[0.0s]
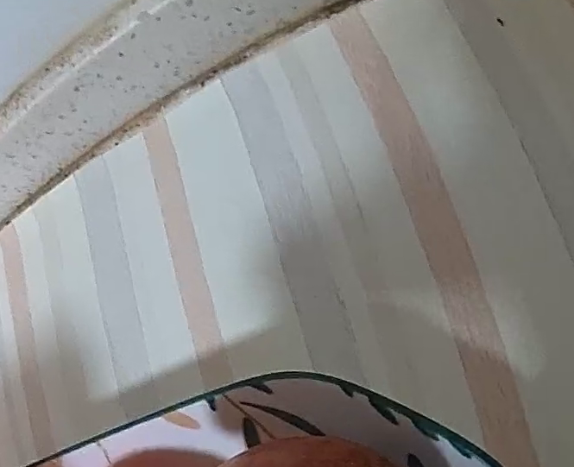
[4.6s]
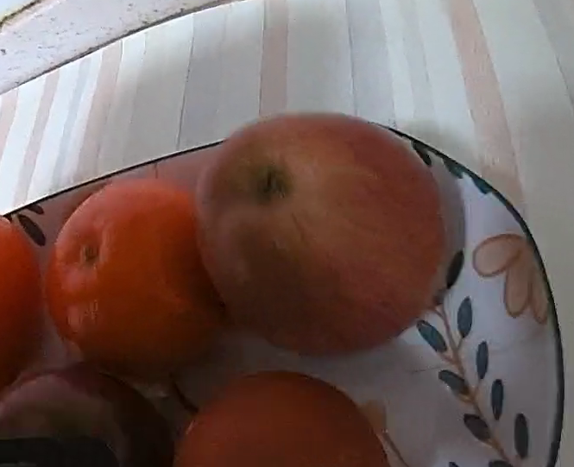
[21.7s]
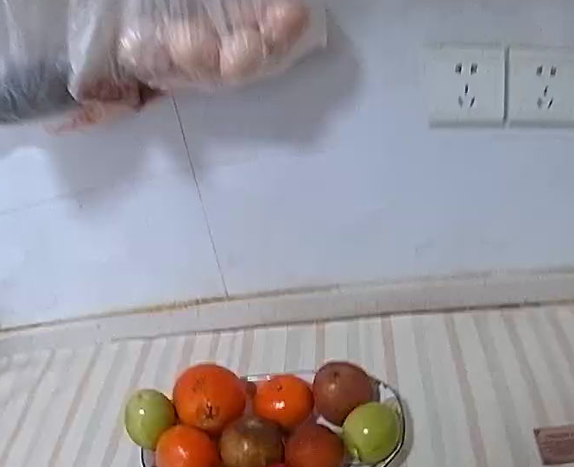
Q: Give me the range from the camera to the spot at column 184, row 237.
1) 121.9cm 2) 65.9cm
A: 2
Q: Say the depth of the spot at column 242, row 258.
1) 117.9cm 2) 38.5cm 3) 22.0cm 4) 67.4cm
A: 4
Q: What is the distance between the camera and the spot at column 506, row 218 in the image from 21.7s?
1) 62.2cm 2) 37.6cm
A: 1
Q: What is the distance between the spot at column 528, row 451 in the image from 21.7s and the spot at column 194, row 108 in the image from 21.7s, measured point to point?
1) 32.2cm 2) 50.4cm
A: 2
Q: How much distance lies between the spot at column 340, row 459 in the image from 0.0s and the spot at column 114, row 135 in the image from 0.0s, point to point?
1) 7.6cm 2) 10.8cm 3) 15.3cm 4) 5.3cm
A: 3
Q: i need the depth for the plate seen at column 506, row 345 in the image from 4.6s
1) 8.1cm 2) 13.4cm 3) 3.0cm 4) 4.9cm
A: 2
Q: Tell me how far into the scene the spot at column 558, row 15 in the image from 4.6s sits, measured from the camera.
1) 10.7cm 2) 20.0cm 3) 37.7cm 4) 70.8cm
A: 2
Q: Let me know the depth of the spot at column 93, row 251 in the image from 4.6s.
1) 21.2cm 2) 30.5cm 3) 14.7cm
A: 3
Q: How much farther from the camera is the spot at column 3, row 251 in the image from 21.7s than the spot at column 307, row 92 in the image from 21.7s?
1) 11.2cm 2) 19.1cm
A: 1
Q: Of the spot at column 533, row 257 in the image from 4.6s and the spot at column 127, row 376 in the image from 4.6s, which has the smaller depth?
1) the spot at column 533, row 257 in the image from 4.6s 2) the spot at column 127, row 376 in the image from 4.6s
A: 1
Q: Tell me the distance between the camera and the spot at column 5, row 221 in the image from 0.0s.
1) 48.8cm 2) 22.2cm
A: 2
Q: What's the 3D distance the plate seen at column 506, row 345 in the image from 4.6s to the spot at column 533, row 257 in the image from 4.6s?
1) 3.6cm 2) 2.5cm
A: 2
